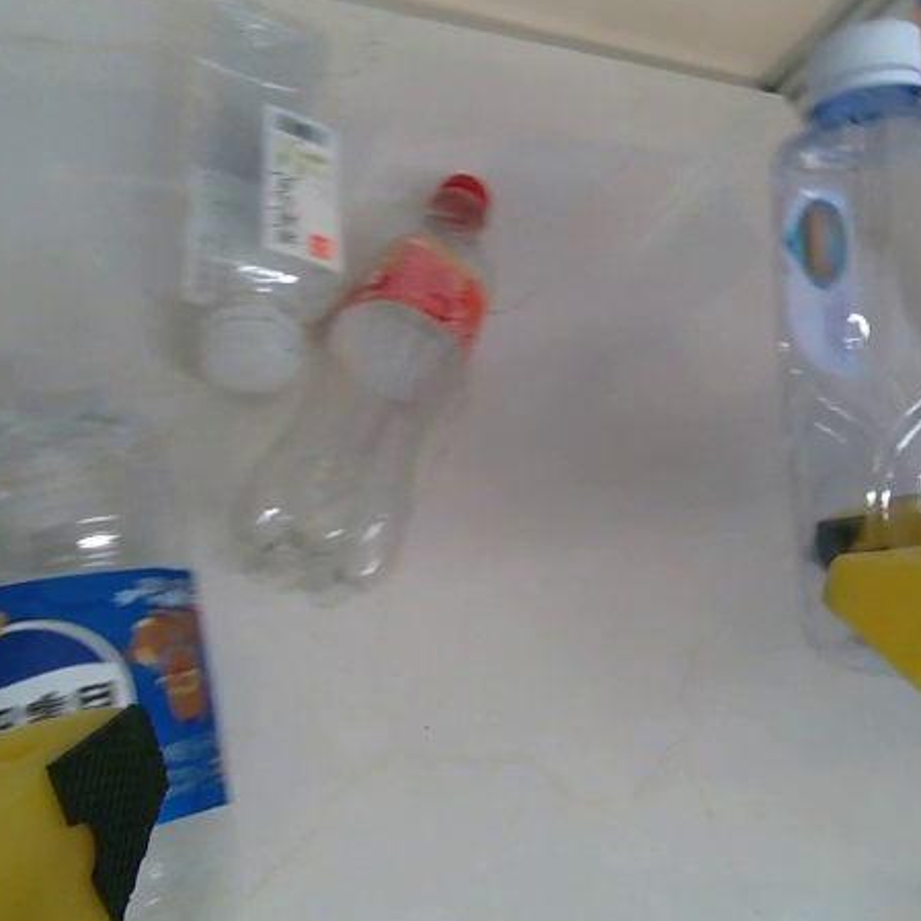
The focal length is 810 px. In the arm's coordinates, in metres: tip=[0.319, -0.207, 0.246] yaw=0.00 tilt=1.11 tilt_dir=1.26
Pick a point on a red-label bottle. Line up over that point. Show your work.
Red-label bottle: pixel (374, 394)
Where the gripper would land: (180, 881)
Error right in the picture ≈ 0.040 m
Error up in the picture ≈ 0.203 m
Picture right, in the arm's axes = (cos(yaw), sin(yaw)) = (cos(0.00), sin(0.00)) = (1.000, 0.000)
Picture up, in the arm's axes = (-sin(yaw), cos(yaw)) = (0.000, 1.000)
Move = error right * picture right + error up * picture up = 0.040 * (1.000, 0.000) + 0.203 * (0.000, 1.000) = (0.040, 0.203) m
Target = tip + move = (0.319, -0.207) + (0.040, 0.203) = (0.359, -0.004) m
Distance to move = sqrt(0.040^2 + 0.203^2) = 0.207 m
Lined up before moving (within 0.02 m)? 0.207 >= 0.02, so no
